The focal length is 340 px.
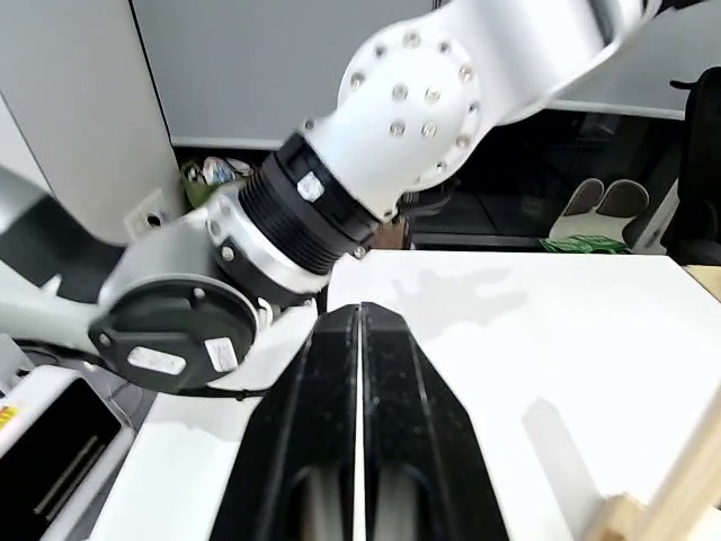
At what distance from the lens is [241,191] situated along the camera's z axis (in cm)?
17.7

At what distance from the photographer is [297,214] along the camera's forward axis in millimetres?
166

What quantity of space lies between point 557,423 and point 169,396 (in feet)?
1.22

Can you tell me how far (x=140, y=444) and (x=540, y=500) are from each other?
337mm

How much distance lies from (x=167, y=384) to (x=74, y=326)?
0.182 feet

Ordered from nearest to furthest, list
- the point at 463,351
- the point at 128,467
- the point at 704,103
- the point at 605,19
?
the point at 605,19
the point at 128,467
the point at 463,351
the point at 704,103

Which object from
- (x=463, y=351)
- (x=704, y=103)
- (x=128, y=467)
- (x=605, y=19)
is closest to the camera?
(x=605, y=19)

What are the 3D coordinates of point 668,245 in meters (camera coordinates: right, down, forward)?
(0.924, -0.135, 1.021)

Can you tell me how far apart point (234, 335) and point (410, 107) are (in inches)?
5.44

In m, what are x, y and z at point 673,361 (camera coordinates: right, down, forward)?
(0.358, 0.081, 0.389)

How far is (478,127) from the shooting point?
0.16 m

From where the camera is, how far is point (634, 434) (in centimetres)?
32.1

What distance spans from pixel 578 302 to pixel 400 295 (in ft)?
0.79

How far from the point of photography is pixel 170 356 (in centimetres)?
18.1

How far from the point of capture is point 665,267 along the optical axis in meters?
0.53

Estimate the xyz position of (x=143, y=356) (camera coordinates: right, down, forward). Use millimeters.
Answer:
(-113, 35, 180)

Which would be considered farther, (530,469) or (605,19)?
(530,469)

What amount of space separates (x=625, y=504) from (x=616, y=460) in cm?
3.8

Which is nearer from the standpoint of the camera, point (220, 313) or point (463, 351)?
point (220, 313)

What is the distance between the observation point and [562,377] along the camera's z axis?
1.207 feet

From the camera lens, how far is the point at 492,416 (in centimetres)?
33.0

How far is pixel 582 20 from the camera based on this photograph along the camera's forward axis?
0.483 ft

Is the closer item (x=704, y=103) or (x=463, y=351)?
(x=463, y=351)
